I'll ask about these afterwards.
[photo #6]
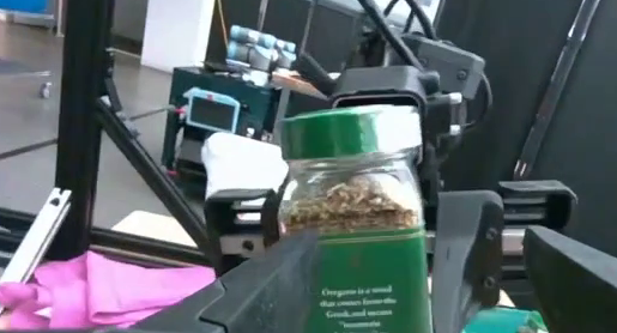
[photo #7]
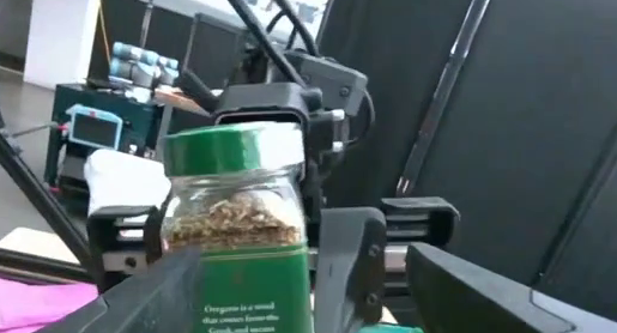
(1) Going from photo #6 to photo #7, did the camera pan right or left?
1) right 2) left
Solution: 1
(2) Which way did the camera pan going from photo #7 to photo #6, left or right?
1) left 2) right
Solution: 1
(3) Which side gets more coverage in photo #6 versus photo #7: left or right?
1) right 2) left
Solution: 2
